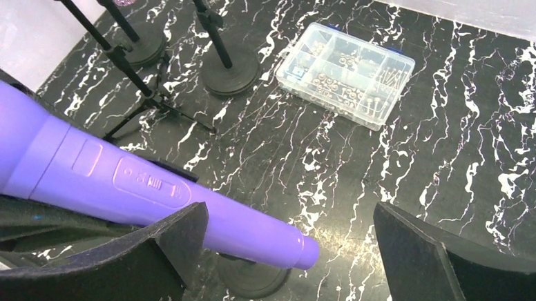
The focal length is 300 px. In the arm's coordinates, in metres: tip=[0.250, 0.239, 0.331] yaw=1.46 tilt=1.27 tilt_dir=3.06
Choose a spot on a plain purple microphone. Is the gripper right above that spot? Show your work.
Plain purple microphone: at (65, 169)
Spot straight below the gripper: (301, 235)
Error right in the picture ≈ -0.084 m
Error up in the picture ≈ 0.006 m
Picture right, in the arm's axes = (cos(yaw), sin(yaw)) = (cos(1.46), sin(1.46)) = (0.111, 0.994)
Picture up, in the arm's axes = (-sin(yaw), cos(yaw)) = (-0.994, 0.111)
Move = error right × picture right + error up × picture up = -0.084 × (0.111, 0.994) + 0.006 × (-0.994, 0.111) = (-0.015, -0.083) m
New position = tip + move = (0.250, 0.239) + (-0.015, -0.083) = (0.235, 0.156) m
Distance to move = √((-0.015)² + (-0.083)²) = 0.084 m
Lined up (within 0.02 m)? 0.084 ≥ 0.02, so no
